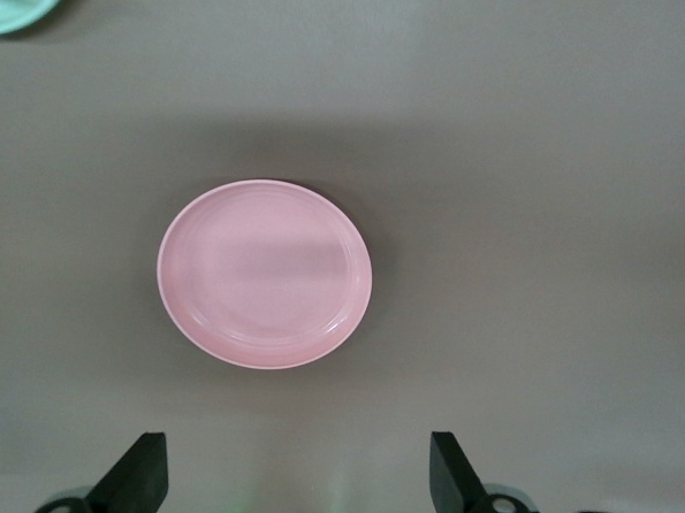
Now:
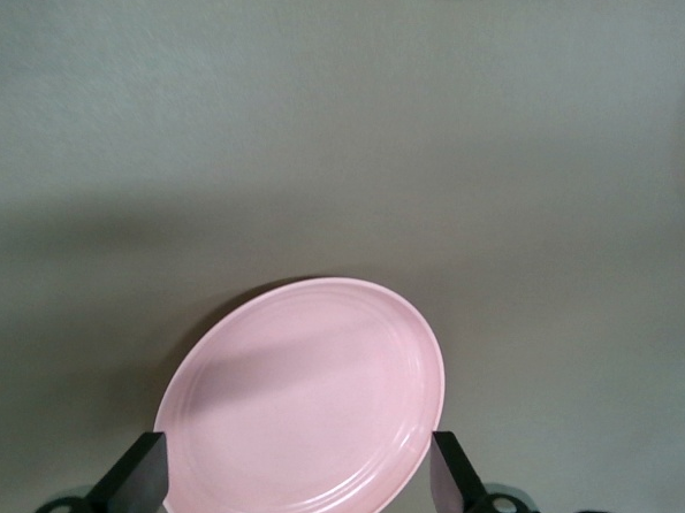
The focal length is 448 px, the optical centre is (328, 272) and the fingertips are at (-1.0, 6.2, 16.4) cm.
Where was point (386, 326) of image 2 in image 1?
[343, 250]
